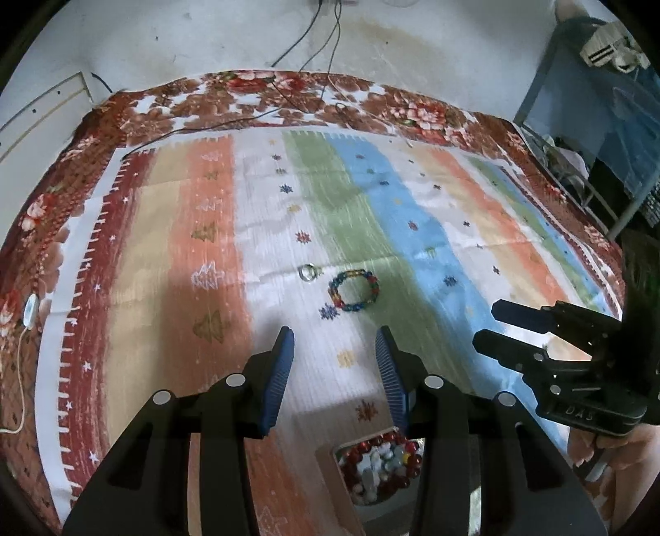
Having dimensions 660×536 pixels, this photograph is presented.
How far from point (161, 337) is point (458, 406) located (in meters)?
0.28

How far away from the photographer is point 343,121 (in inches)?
26.06

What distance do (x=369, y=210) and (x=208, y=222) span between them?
0.849 feet

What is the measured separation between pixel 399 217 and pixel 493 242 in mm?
223

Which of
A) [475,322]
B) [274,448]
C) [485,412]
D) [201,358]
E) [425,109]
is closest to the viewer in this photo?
[485,412]

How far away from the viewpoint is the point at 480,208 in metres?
0.53

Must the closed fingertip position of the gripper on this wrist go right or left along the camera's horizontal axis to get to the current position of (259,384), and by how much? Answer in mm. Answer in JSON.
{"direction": "left", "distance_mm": 25}

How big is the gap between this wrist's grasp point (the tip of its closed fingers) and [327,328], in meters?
0.15

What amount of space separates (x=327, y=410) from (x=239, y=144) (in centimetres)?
51.7

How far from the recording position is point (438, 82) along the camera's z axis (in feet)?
2.77

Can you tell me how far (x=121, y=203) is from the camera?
1.032 ft

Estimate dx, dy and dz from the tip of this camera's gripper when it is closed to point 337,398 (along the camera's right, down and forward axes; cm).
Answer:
(0.4, 8.9, 9.8)

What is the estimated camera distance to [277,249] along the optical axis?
32.6 cm

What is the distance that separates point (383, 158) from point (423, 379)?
568 mm

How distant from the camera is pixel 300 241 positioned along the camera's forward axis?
0.34m

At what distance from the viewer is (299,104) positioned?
65.6cm

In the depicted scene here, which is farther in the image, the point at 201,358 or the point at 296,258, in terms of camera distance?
the point at 296,258

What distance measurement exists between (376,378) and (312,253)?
0.18 metres

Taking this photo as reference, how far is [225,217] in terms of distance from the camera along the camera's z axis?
340 millimetres

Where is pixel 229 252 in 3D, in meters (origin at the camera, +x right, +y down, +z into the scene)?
(-0.134, -0.026, 0.304)

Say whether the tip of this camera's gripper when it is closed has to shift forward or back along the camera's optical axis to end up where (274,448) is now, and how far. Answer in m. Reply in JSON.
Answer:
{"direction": "forward", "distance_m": 0.051}

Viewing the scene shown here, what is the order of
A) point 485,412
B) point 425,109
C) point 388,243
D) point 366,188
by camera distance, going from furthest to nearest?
point 425,109 > point 366,188 > point 388,243 > point 485,412

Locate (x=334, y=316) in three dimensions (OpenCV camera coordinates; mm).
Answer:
(0, 50, 285)

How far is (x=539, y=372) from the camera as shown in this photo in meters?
0.10

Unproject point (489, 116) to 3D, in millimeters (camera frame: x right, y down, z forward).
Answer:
(783, -783, 915)

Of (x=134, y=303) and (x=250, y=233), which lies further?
(x=250, y=233)

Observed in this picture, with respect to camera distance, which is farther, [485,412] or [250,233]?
[250,233]
